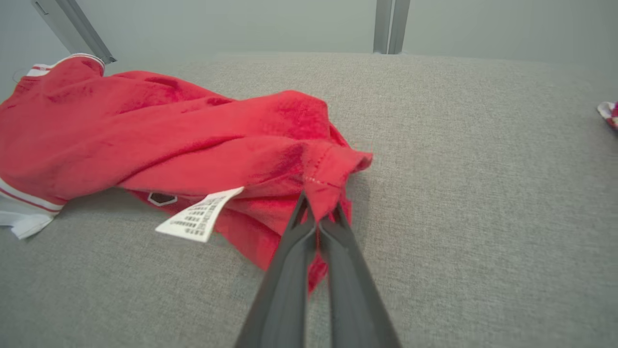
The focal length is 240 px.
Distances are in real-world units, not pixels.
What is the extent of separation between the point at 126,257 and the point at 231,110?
0.471 feet

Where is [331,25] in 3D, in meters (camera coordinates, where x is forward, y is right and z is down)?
(0.621, 0.058, -0.388)

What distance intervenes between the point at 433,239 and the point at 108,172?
237mm

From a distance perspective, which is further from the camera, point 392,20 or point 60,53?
point 60,53

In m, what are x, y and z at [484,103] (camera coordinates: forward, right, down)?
(0.246, 0.183, -0.073)

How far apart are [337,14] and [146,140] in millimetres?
601

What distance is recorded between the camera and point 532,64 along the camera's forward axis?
29.9 centimetres

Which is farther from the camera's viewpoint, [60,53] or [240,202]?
[60,53]

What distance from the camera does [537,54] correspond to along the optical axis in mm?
542

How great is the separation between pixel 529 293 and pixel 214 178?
203 millimetres

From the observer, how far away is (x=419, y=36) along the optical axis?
1.933 feet

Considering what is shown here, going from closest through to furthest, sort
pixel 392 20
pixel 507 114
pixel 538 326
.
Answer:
1. pixel 538 326
2. pixel 507 114
3. pixel 392 20

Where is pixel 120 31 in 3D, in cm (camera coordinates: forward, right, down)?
(78.9, -65.2, -48.8)

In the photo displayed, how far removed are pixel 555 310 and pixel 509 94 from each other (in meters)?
0.221

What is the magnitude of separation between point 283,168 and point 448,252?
0.401ft

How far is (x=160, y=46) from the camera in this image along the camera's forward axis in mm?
799

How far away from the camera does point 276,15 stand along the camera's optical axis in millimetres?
636

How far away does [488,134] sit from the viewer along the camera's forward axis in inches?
8.51

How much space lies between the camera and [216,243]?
0.592ft

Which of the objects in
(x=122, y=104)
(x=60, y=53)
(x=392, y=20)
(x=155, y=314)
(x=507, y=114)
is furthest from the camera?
(x=60, y=53)

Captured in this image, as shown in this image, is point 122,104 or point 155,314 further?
point 122,104

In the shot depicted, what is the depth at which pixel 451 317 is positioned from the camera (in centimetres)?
13.6

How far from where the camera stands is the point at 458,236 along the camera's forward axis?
16.2 centimetres
